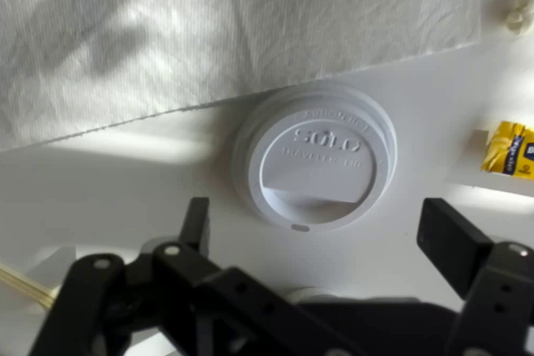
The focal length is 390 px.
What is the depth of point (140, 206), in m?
0.24
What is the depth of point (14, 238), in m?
0.26
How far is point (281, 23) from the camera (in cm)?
19.1
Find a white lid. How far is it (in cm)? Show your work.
Pixel: (315, 154)
Edges: (263, 216), (366, 96)
Size in the image = sqrt((366 - 263)**2 + (216 - 96)**2) = 158 px
True size ~ 8.5 cm
Distance from the camera = focal length * true size / size in the image = 390 * 8.5 / 158 = 21.0 cm
